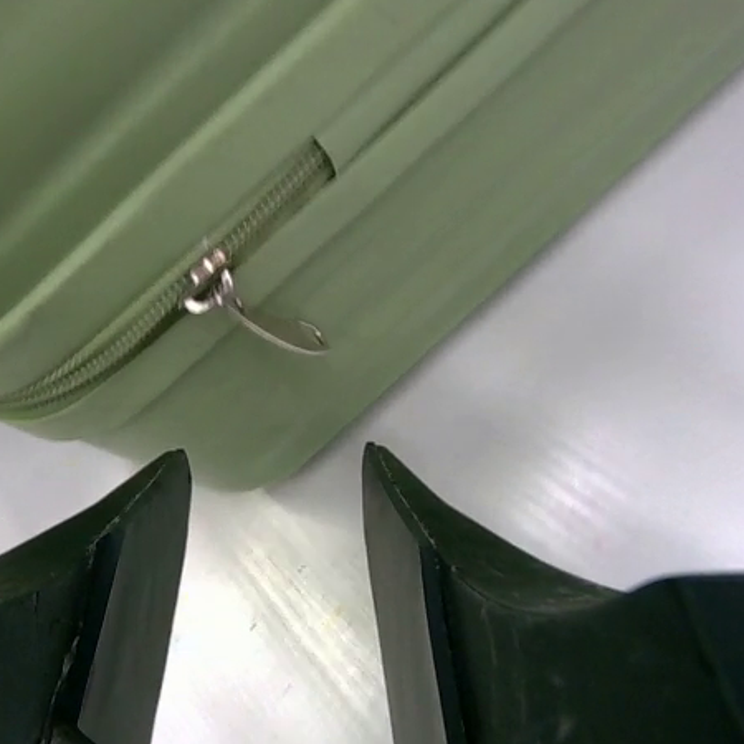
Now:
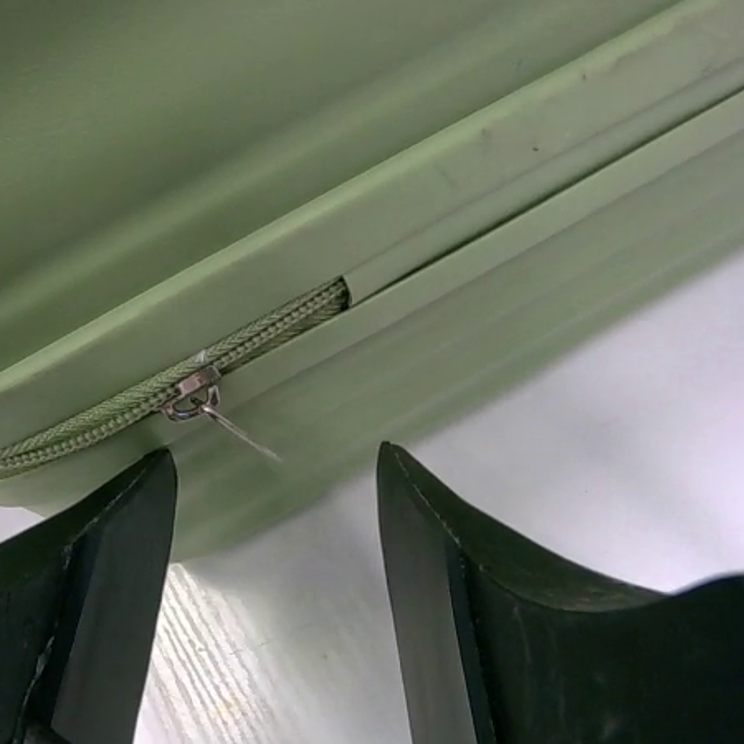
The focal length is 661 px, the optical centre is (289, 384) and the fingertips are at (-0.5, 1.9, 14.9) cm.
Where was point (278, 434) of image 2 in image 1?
[309, 333]
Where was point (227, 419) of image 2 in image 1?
[252, 321]
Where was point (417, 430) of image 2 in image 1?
[456, 314]
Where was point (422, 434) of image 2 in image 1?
[463, 317]
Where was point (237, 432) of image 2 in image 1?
[266, 336]
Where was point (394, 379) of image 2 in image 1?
[416, 259]
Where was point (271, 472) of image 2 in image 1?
[315, 382]
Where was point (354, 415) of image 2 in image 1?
[382, 303]
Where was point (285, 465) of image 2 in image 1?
[327, 369]
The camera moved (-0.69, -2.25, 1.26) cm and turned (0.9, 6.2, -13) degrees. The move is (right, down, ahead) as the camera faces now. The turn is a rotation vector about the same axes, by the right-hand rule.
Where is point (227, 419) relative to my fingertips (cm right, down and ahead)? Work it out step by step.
Match in image 1: (252, 321)
Lens distortion: small
With the camera's turn undone = (252, 321) rotated by (-0.9, -6.2, 13) degrees = (194, 316)
Shift in y = 316 - 419 = -103 px
Pixels from centre = 316 - 384 = -68 px
Depth = (focal length * move down - pixels from centre * move ahead) / shift = (661 * (-2.25) - (-68) * 1.26) / (-103) = (-1487.25 - (-85.68)) / (-103) = -1401.57 / (-103) = 13.6 cm
Right of the camera = (x - centre x) * depth / focal length = (227 - 289) * 13.6 / 661 = -1.3 cm
Down from the camera = (y - centre y) * depth / focal length = (419 - 384) * 13.6 / 661 = 0.7 cm
From the fingertips = (right, down, depth) - fingertips = (-1.3, 0.7, 13.6) - (-0.5, 1.9, 14.9) = (-0.8, -1.2, -1.3) cm
Between the fingers? maybe
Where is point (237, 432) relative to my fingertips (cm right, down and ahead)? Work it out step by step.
Match in image 1: (266, 336)
Lens distortion: small
With the camera's turn undone = (266, 336) rotated by (-0.9, -6.2, 13) degrees = (205, 334)
Shift in y = 334 - 432 = -98 px
Pixels from centre = 334 - 384 = -50 px
Depth = (focal length * move down - pixels from centre * move ahead) / shift = (661 * (-2.25) - (-50) * 1.26) / (-98) = (-1487.25 - (-63)) / (-98) = -1424.25 / (-98) = 14.5 cm
Right of the camera = (x - centre x) * depth / focal length = (237 - 289) * 14.5 / 661 = -1.1 cm
Down from the camera = (y - centre y) * depth / focal length = (432 - 384) * 14.5 / 661 = 1.1 cm
From the fingertips = (right, down, depth) - fingertips = (-1.1, 1.1, 14.5) - (-0.5, 1.9, 14.9) = (-0.6, -0.8, -0.4) cm
Between the fingers? yes
